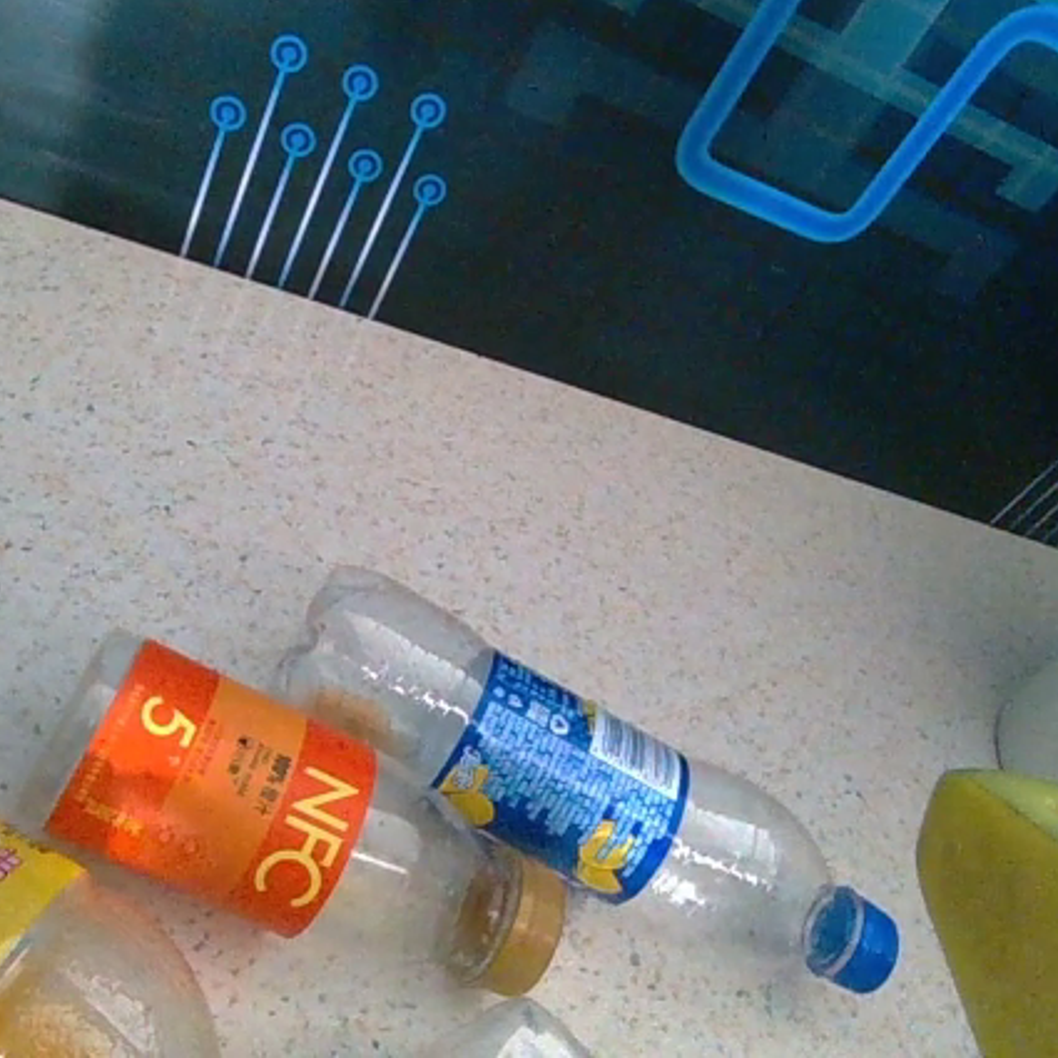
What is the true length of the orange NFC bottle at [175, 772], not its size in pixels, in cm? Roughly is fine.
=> 16 cm
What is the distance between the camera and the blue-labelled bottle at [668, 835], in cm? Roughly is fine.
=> 31 cm
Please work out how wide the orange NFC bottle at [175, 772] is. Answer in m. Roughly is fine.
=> 0.05 m
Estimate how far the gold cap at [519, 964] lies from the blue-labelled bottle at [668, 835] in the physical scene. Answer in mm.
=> 65 mm
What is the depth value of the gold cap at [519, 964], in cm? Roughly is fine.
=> 28 cm
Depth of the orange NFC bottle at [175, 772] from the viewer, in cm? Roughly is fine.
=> 25 cm
